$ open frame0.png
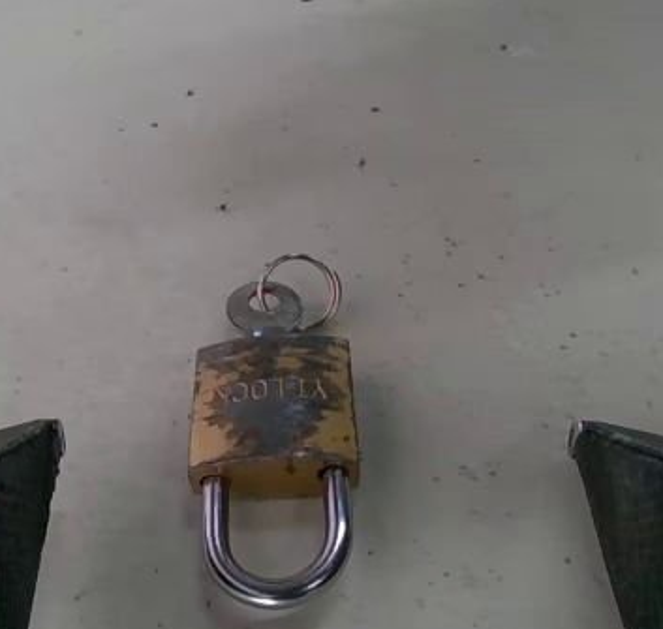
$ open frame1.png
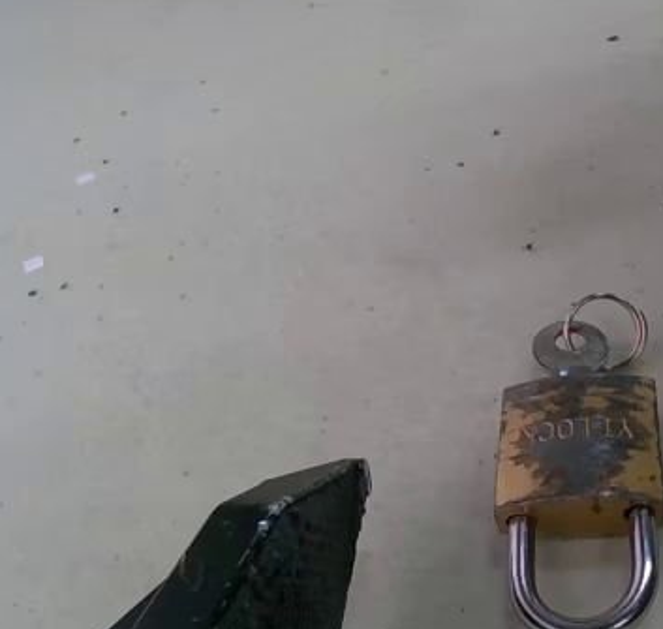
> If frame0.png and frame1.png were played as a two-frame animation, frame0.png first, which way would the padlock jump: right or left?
Right.
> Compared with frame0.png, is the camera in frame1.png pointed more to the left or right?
Left.
